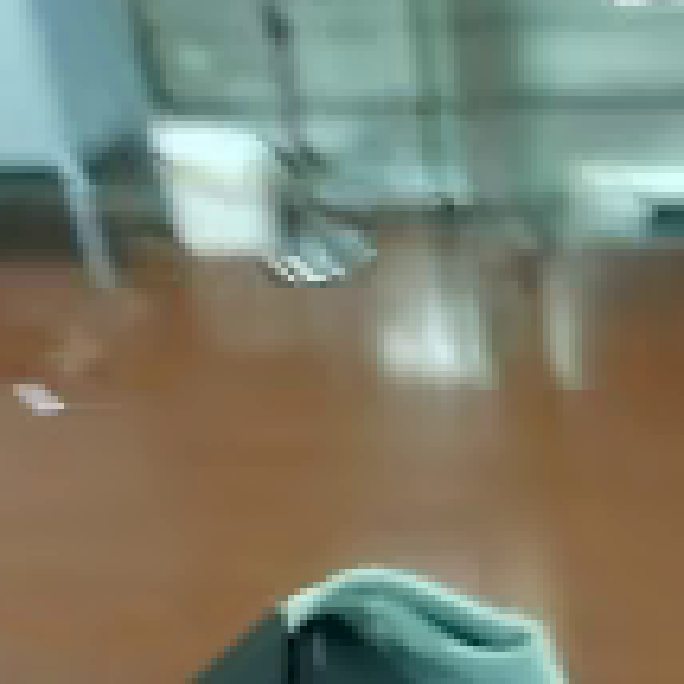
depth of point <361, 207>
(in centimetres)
About 344.1 cm
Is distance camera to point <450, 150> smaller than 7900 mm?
Yep
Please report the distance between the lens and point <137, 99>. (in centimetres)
About 336.8 cm
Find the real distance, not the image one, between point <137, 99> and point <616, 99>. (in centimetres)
About 108.1 cm
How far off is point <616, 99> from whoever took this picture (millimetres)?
About 3281 mm
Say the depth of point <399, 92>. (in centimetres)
About 328.8 cm
